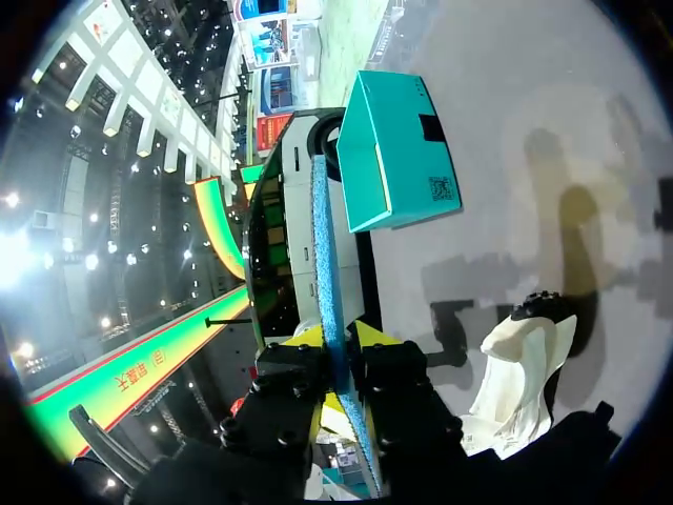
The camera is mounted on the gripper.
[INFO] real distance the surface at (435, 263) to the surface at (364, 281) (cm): 228
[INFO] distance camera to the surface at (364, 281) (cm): 270
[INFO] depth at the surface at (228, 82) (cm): 551
